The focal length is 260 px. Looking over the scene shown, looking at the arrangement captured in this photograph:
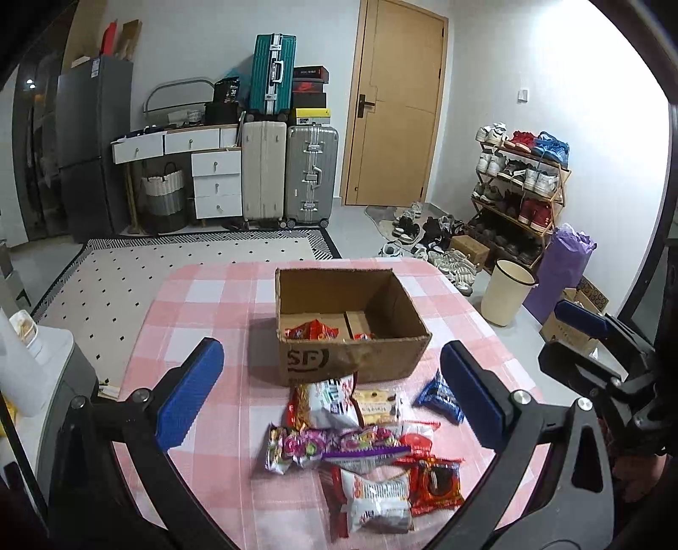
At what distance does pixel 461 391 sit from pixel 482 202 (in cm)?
249.3

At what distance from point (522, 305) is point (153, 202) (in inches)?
126.91

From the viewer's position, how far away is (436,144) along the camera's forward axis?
112.15 inches

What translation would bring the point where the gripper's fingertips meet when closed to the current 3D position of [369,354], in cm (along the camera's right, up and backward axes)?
(5.5, -9.6, -25.2)

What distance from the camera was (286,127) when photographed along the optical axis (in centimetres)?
179.6

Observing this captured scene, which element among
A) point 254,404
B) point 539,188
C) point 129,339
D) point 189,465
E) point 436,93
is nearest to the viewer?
point 189,465

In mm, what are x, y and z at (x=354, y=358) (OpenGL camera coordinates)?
(32, -137, -382)

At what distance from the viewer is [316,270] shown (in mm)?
514

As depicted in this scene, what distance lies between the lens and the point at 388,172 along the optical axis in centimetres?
286.9

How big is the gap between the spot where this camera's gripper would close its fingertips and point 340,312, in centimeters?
45.0

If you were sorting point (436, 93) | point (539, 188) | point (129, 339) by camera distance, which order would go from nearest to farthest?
point (129, 339)
point (539, 188)
point (436, 93)

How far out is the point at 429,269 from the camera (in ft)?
2.65

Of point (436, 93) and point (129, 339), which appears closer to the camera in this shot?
point (129, 339)

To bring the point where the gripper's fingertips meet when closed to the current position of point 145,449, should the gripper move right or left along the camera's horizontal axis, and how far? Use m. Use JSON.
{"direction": "left", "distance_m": 0.049}

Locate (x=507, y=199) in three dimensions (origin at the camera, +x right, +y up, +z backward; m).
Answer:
(1.552, 0.623, -1.899)

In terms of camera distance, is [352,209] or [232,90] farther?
[352,209]

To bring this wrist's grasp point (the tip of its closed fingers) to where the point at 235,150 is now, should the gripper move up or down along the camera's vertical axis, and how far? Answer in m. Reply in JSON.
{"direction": "up", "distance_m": 0.964}

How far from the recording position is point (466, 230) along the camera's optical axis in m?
2.32

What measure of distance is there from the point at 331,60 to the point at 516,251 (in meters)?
2.49

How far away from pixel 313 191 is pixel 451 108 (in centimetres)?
216.6

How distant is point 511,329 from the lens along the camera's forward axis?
1488 millimetres

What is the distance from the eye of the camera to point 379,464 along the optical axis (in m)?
0.27

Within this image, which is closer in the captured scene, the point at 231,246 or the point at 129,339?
the point at 129,339

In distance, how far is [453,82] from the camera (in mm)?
2406

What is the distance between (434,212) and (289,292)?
118.89 inches

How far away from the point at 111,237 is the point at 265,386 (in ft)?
8.10

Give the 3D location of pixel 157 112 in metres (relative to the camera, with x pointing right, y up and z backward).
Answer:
(-1.664, 1.479, -1.720)
